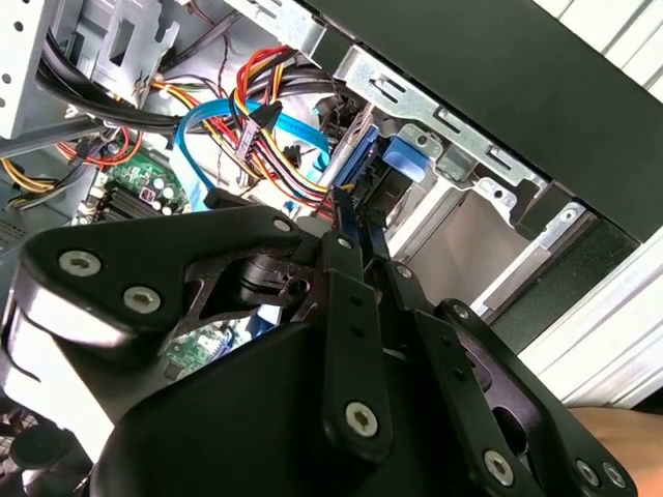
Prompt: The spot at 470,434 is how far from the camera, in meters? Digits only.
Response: 0.070

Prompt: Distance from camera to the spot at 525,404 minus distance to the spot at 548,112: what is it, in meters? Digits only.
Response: -0.034

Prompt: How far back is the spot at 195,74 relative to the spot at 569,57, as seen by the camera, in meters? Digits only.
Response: 0.168

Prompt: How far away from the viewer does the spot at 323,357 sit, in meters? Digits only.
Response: 0.074

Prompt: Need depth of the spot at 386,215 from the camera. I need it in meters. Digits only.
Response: 0.171

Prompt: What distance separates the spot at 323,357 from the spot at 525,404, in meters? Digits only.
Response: 0.055

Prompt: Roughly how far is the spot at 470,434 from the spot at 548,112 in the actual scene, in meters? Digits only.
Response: 0.107

